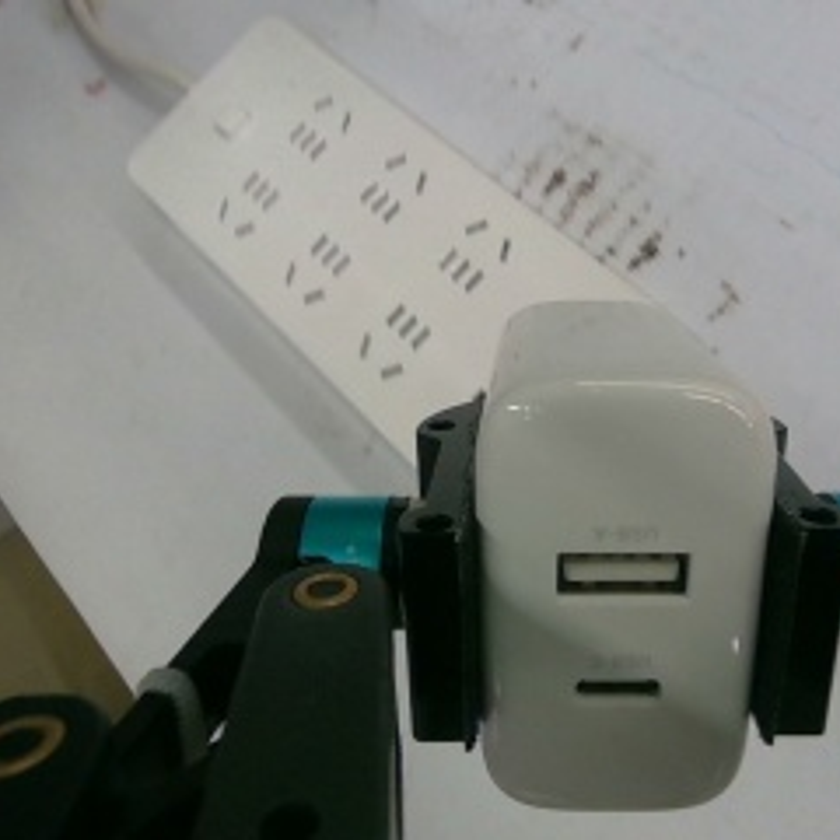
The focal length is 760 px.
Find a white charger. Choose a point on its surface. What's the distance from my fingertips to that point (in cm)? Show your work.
Where the fingertips would meet: at (573, 463), depth: about 11.2 cm
White charger: at (624, 470), depth: about 7.8 cm
Forward = object depth - fingertip depth = 7.8 - 11.2 = -3.4 cm
Right of the fingertips: about 0.3 cm
Down from the fingertips: about -0.1 cm
Total distance = sqrt(forward^2 + right^2 + down^2) = sqrt((-3.4)^2 + 0.3^2 + (-0.1)^2) = 3.4 cm
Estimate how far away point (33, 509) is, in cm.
29.8
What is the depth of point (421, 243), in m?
0.253
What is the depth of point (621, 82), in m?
0.285
